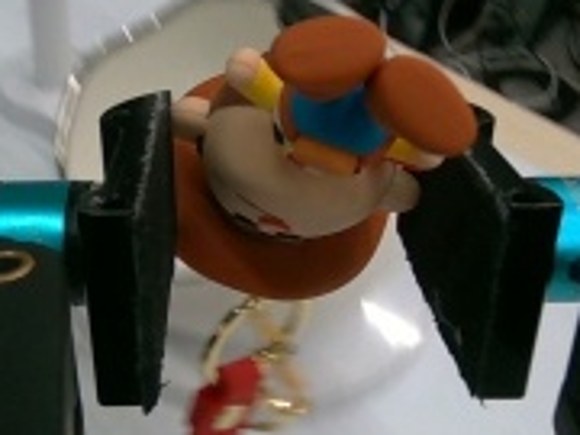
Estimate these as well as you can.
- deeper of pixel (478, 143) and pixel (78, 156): pixel (78, 156)
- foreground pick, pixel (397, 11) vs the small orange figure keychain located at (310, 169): the small orange figure keychain located at (310, 169)
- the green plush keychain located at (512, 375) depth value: not visible
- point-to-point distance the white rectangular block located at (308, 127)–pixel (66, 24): not in frame
